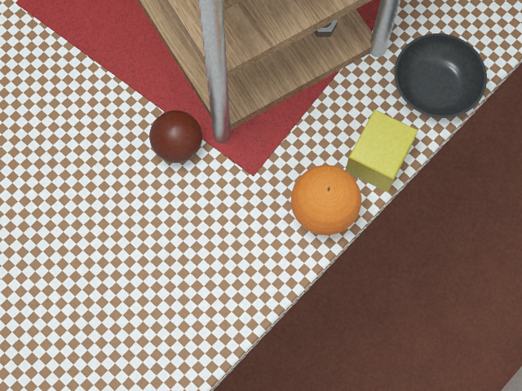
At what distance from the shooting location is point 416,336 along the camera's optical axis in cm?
176.9

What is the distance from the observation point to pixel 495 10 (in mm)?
1132

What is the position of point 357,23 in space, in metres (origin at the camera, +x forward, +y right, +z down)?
(1.103, 0.109, -0.195)

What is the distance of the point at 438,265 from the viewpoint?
181.0 cm

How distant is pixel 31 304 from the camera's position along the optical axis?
1.02m

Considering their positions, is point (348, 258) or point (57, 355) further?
point (348, 258)

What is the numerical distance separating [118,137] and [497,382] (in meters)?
0.97

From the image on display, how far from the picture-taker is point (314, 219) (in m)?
0.99

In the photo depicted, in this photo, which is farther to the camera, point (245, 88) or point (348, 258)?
point (348, 258)

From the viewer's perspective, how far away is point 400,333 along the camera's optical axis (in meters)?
1.77

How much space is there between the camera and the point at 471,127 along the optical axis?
6.216 feet

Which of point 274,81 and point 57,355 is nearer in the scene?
point 57,355

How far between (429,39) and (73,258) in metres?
0.46

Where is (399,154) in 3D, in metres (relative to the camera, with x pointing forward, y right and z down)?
(1.025, 0.145, -0.043)

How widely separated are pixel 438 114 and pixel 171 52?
305mm

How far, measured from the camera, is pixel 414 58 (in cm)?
110.0

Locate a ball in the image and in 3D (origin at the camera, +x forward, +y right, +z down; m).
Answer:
[175,136], at (1.019, -0.089, -0.062)

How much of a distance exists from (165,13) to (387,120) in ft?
0.92
